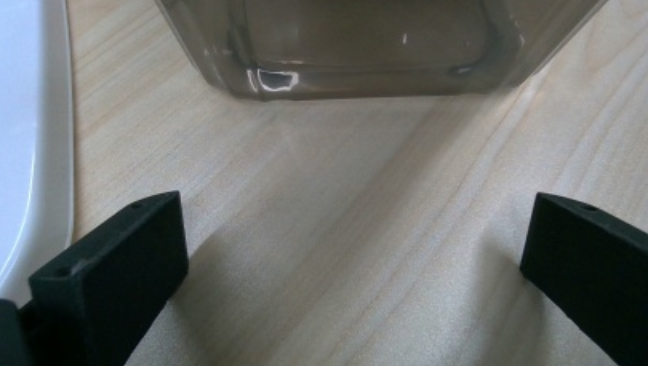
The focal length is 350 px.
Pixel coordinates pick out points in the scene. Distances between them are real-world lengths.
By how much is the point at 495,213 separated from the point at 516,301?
25 mm

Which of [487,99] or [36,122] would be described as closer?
[36,122]

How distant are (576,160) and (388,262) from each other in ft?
0.241

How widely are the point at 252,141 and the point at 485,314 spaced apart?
0.086m

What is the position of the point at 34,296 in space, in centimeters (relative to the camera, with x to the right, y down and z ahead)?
(-4.5, 1.7, 5.3)

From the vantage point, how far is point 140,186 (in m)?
0.108

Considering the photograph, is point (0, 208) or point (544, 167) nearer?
point (0, 208)

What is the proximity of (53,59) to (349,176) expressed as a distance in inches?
4.50

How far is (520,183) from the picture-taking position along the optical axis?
0.110m

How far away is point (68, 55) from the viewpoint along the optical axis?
0.432 feet

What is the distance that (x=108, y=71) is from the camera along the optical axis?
0.129m

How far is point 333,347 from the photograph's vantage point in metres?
0.088

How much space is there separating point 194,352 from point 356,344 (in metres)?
0.041

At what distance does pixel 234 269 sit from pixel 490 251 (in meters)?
0.073

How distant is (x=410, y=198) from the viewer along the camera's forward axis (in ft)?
0.351

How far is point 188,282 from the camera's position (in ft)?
0.311

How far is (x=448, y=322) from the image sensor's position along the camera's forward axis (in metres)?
0.091

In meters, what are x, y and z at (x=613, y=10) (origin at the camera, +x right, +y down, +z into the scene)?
(0.124, -0.074, 0.147)

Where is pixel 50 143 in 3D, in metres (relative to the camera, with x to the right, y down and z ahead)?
(-0.082, -0.012, 0.103)

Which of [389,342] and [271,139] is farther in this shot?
[271,139]

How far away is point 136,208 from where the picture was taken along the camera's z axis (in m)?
0.075
